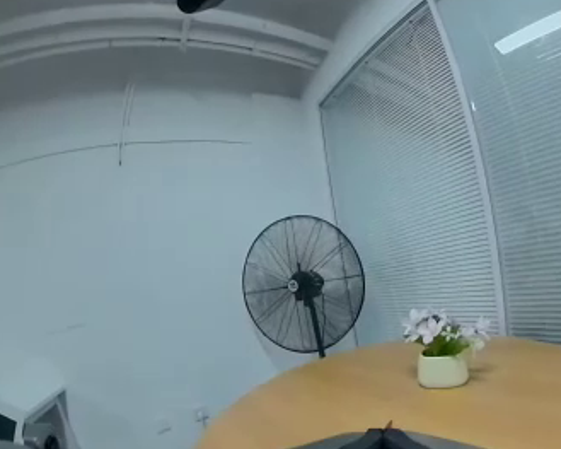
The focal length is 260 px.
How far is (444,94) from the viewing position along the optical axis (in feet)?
3.142

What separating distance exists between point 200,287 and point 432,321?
55.77 inches

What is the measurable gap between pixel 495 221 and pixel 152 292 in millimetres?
1772

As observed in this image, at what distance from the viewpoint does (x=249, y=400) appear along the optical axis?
2.067 ft

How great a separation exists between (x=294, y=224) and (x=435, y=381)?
1.181m

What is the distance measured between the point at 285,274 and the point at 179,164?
1.010 m

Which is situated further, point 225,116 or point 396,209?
point 225,116

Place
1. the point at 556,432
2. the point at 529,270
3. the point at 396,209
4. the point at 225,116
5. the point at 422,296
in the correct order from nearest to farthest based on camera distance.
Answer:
1. the point at 556,432
2. the point at 529,270
3. the point at 422,296
4. the point at 396,209
5. the point at 225,116

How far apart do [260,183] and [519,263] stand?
1623mm

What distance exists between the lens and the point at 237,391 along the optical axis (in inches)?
57.56

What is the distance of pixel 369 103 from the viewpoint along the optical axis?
4.706ft

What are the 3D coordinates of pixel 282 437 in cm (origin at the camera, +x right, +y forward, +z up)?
(-3.0, 39.9, -39.4)

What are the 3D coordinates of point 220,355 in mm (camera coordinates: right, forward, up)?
(-409, 1515, -764)

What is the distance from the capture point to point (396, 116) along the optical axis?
1.229 metres

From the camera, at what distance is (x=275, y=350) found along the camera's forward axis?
157.8 cm

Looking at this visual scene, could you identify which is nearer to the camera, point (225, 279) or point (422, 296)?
point (422, 296)

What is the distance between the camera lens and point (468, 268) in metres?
0.813

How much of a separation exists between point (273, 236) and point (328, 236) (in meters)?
0.304

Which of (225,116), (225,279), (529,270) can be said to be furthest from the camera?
(225,116)

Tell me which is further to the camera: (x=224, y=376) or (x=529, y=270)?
(x=224, y=376)

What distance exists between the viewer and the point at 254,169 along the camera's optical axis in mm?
1923

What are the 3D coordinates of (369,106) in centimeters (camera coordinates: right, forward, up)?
(45.1, 143.4, 69.2)

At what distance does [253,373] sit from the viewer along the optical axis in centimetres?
151.5
